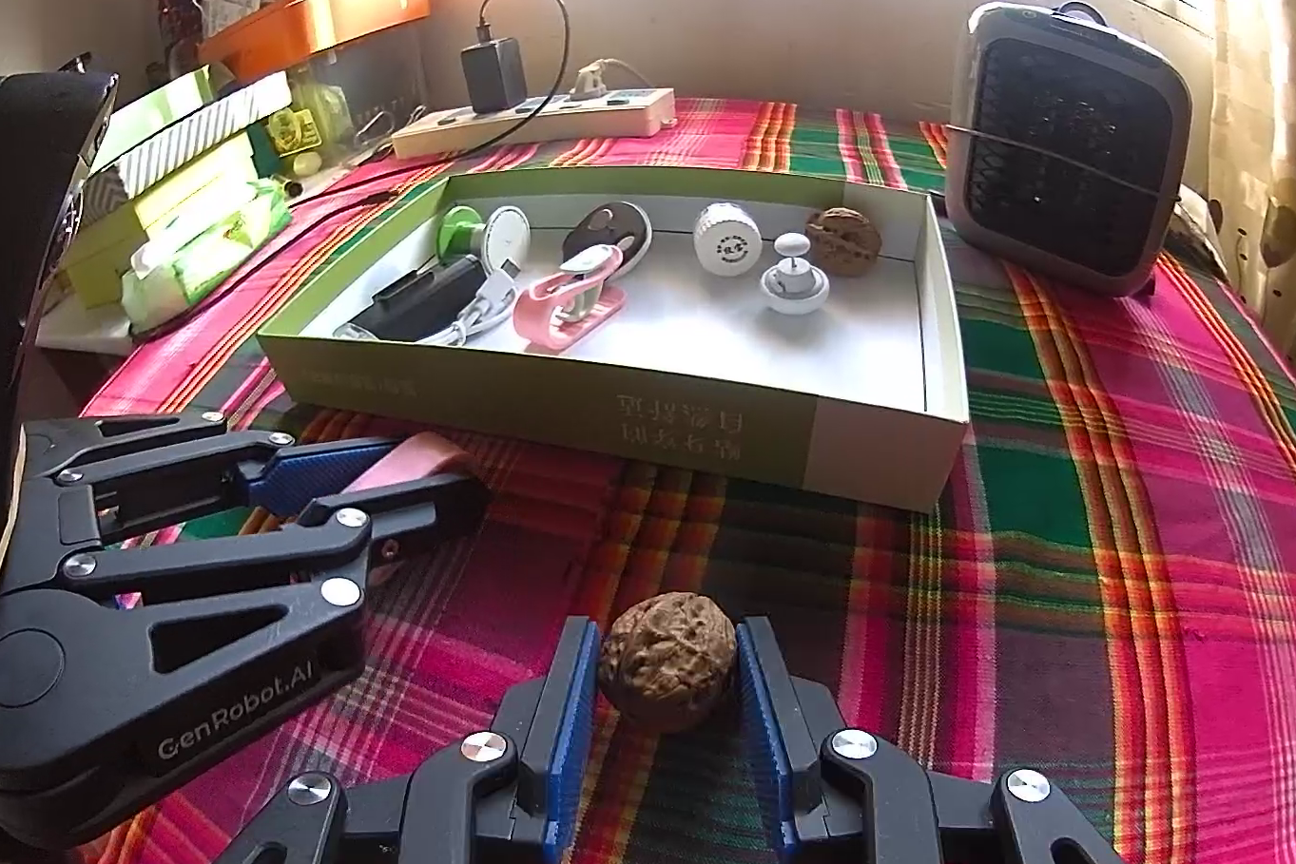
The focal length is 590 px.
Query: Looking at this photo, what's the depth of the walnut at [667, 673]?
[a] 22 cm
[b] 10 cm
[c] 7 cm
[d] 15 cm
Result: b
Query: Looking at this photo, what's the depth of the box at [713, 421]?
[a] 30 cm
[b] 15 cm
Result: b
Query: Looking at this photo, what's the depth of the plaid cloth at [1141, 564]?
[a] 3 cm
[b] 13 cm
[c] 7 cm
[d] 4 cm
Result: b
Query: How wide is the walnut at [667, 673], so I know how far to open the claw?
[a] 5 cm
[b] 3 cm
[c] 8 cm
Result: b
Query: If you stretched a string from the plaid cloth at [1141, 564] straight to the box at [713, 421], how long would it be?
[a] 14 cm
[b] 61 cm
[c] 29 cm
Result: a
